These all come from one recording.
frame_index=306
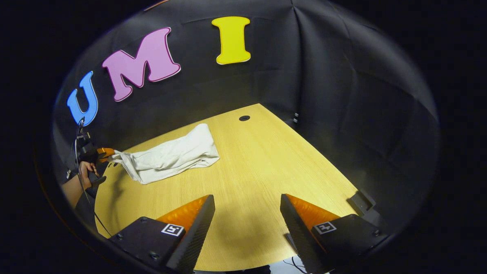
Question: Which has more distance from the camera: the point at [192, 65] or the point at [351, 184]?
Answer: point at [192, 65]

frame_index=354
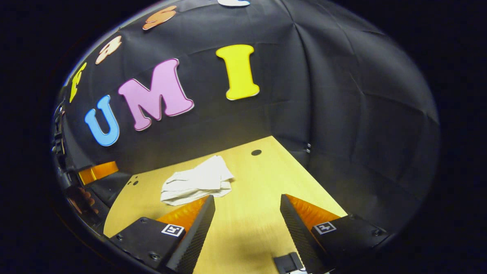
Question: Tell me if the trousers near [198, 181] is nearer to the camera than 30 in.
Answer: yes

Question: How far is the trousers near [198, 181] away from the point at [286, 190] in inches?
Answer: 13.1

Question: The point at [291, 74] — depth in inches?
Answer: 23.7

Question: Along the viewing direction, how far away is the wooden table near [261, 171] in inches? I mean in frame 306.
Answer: 14.0

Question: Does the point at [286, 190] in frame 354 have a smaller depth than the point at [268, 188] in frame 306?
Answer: no

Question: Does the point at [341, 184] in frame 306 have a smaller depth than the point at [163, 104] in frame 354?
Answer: yes

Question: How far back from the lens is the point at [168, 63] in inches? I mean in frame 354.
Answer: 17.2

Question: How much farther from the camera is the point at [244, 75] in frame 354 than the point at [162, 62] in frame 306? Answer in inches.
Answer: 6.8

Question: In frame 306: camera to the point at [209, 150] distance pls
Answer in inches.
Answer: 16.9

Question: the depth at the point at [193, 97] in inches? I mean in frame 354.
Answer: 21.8

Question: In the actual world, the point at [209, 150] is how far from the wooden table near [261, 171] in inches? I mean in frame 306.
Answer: 7.6

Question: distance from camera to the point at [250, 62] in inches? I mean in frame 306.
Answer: 21.2

